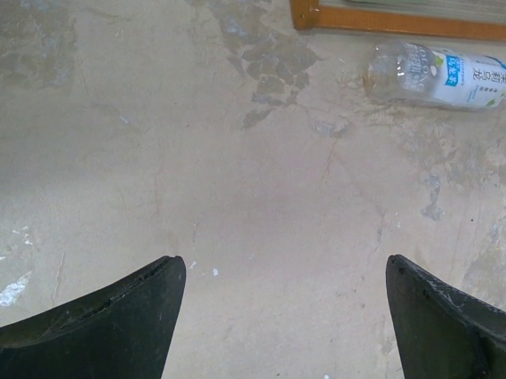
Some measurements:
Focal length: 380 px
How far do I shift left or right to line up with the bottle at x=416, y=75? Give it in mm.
123 mm right

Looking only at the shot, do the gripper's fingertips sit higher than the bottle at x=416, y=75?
no

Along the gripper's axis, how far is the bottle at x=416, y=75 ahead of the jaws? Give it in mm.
273 mm

